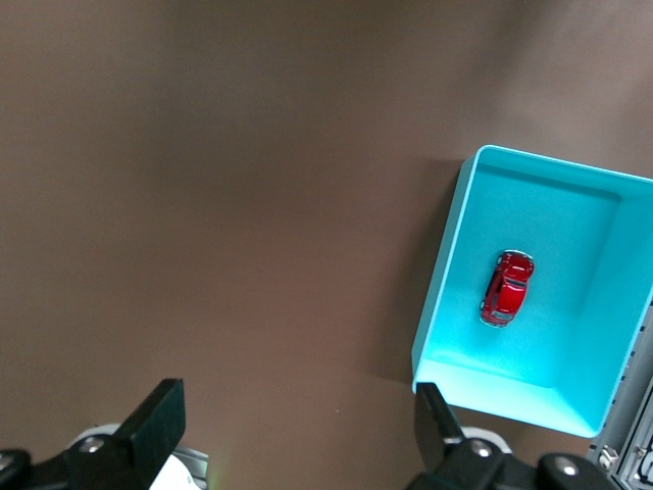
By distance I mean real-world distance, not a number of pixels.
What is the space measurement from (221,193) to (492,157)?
13.87 inches

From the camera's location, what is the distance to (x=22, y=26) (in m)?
0.505

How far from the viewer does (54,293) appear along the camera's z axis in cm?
56.9

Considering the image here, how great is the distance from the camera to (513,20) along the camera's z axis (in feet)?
1.570

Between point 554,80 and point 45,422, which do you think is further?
point 45,422

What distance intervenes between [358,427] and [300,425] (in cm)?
8.7

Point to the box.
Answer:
(438, 296)

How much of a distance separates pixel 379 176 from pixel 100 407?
551 millimetres

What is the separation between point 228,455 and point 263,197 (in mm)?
408

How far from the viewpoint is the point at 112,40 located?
498 millimetres

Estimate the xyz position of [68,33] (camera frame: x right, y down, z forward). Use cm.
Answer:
(-33.4, -27.4, 50.2)

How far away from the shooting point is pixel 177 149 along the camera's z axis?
20.55 inches

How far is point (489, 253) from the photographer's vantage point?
53.7 centimetres

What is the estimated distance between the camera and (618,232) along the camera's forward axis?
506mm

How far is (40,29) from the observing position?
505 millimetres

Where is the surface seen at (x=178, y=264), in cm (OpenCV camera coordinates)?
(-21.2, 2.6, 55.4)

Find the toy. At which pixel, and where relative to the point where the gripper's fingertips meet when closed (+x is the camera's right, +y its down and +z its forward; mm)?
(507,288), offset (238, -6, 338)
